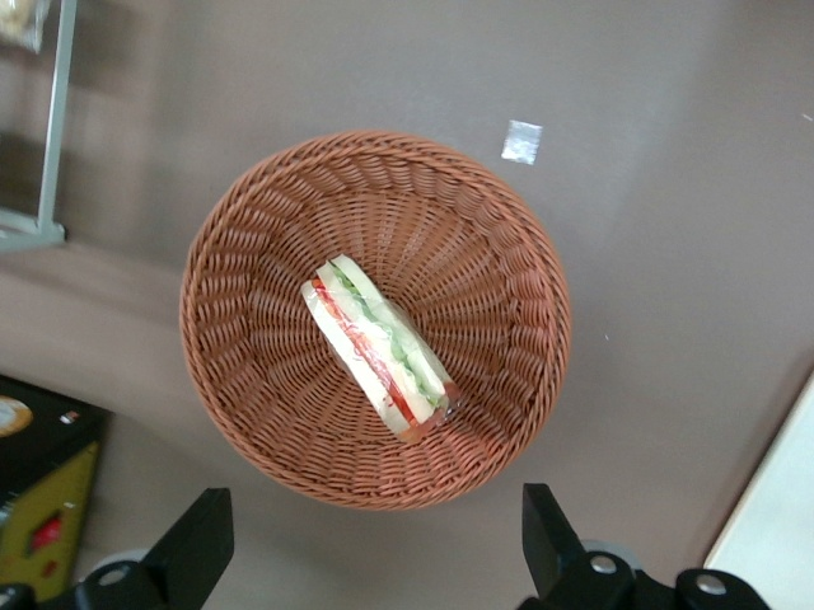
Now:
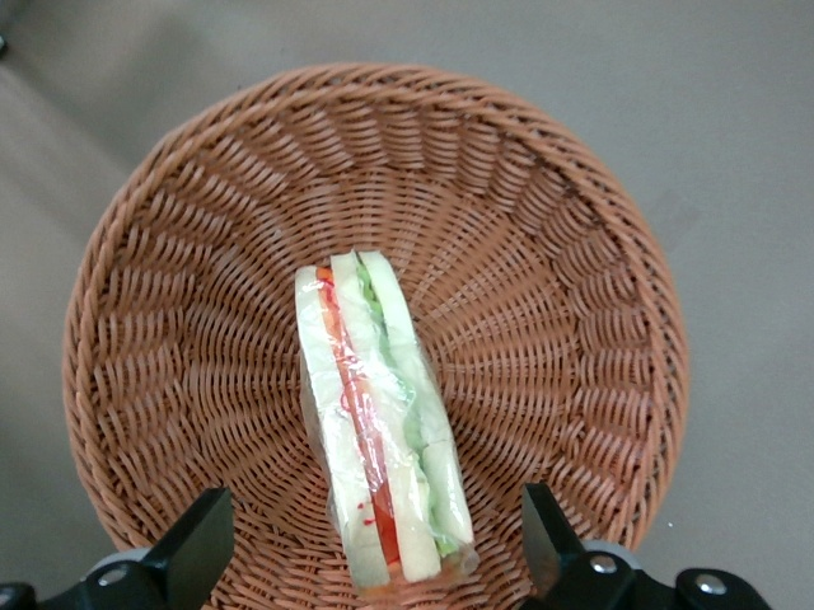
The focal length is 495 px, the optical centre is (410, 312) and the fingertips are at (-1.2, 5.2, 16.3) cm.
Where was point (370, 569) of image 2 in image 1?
[399, 425]
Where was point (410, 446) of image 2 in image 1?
[397, 359]
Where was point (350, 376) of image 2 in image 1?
[355, 337]
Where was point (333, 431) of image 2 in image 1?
[356, 368]
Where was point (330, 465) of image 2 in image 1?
[360, 385]
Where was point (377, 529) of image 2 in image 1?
[396, 406]
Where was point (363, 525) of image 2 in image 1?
[388, 407]
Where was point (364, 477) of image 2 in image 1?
[380, 384]
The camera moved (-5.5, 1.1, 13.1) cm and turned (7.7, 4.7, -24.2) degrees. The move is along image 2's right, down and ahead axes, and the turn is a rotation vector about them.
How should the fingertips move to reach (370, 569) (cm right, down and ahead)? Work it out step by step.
Match in image 1: (399, 425)
Lens distortion: small
Without the rotation = (399, 425) rotated by (-7.7, -4.7, 24.2) degrees = (296, 473)
Shift in y = 473 - 569 = -96 px
Pixels from centre = 473 - 312 = 161 px
Depth = (focal length * move down - pixels from centre * move ahead) / shift = (495 * 1.1 - 161 * 13.1) / (-96) = (544.5 - 2109.1) / (-96) = -1564.6 / (-96) = 16.3 cm
Right of the camera = (x - centre x) * depth / focal length = (370 - 410) * 16.3 / 495 = -1.3 cm
Down from the camera = (y - centre y) * depth / focal length = (569 - 312) * 16.3 / 495 = 8.5 cm
From the fingertips = (right, down, depth) - fingertips = (-1.3, 8.5, 16.3) - (-1.2, 5.2, 16.3) = (-0.1, 3.3, 0.0) cm
Between the fingers? no
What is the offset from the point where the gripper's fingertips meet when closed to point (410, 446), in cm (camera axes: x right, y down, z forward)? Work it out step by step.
Match in image 1: (397, 359)
Lens distortion: small
Without the rotation = (397, 359) rotated by (-7.7, -4.7, 24.2) degrees = (324, 408)
Shift in x = 324 - 410 = -86 px
Pixels from centre = 324 - 410 = -86 px
Depth = (focal length * move right - pixels from centre * move ahead) / shift = (495 * (-5.5) - (-86) * 13.1) / (-86) = (-2722.5 - (-1126.6)) / (-86) = -1595.9 / (-86) = 18.6 cm
Right of the camera = (x - centre x) * depth / focal length = (410 - 410) * 18.6 / 495 = 0.0 cm
Down from the camera = (y - centre y) * depth / focal length = (446 - 312) * 18.6 / 495 = 5.0 cm
From the fingertips = (right, down, depth) - fingertips = (0.0, 5.0, 18.6) - (-1.2, 5.2, 16.3) = (1.2, -0.2, 2.3) cm
Between the fingers? no
